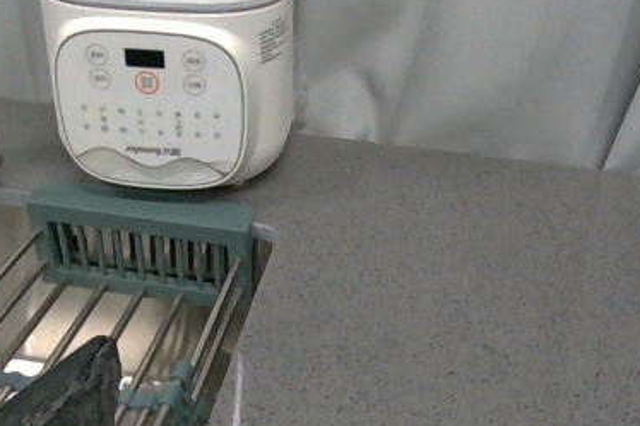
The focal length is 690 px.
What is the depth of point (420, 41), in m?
0.67
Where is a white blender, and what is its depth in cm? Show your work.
Position in the image: (168, 19)
Endpoints: (41, 2), (291, 2)
Size in pixels = 291 - 41 = 250 px
Real size ≈ 19.1 cm
Depth = focal length × real size / size in pixels = 690 × 19.1 / 250 = 52.7 cm
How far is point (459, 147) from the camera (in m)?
0.70
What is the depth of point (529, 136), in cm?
68.5
